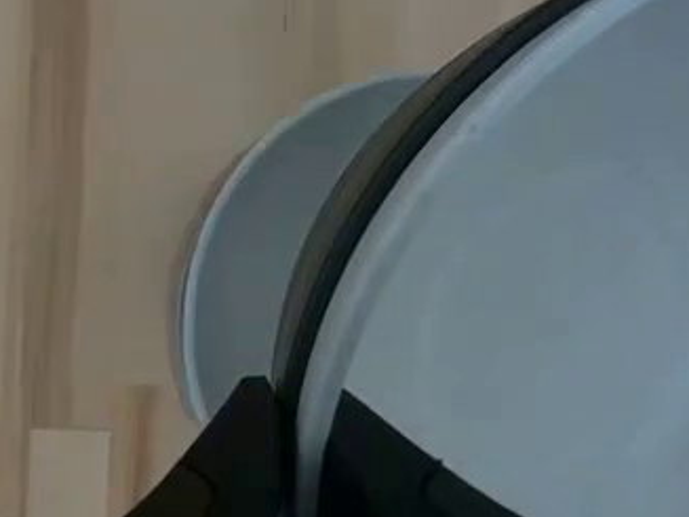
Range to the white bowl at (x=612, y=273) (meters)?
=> ~0.132 meters
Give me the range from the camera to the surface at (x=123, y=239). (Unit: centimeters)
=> ~33.6 centimeters
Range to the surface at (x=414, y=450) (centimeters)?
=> ~7.9 centimeters
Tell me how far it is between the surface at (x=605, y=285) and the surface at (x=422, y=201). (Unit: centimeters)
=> ~6.4 centimeters
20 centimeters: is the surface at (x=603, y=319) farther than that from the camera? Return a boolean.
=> false
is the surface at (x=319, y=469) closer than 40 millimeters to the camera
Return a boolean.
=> false
